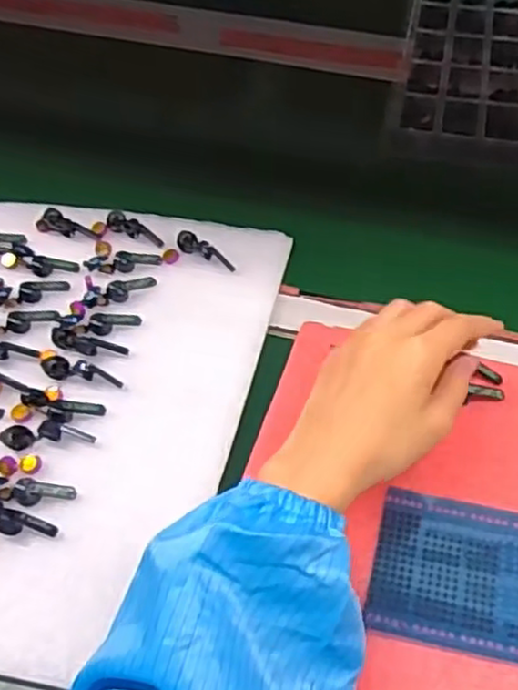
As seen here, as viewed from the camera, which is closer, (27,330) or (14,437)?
(14,437)

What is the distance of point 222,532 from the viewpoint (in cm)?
30.7

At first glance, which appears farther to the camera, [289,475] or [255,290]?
[255,290]

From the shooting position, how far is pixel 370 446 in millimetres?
347

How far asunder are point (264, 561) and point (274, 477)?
0.168ft

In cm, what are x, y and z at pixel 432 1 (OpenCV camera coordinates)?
(19.2, -37.7, 77.4)

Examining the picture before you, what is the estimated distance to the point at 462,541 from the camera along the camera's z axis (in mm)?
396

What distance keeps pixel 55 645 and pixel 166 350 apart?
0.196 meters

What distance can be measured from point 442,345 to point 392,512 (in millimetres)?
107

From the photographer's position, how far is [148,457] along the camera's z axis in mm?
441

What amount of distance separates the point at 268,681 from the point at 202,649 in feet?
0.133

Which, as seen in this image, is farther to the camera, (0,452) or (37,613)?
(0,452)

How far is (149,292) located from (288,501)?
246 millimetres

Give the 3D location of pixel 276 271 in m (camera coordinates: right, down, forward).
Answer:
(0.014, -0.055, 0.541)

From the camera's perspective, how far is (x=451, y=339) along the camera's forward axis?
14.69 inches

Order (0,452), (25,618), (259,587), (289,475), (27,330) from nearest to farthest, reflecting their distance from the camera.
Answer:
(259,587)
(289,475)
(25,618)
(0,452)
(27,330)

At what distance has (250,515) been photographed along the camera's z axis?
317mm

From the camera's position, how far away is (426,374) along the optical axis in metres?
0.357

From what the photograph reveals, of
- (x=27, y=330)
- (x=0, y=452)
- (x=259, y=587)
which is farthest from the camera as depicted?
(x=27, y=330)

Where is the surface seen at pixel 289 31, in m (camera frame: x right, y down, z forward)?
(0.037, -0.362, 0.827)

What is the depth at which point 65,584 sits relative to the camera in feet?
1.287

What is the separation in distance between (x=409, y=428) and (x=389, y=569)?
9.0 centimetres

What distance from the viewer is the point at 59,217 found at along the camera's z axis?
0.570m
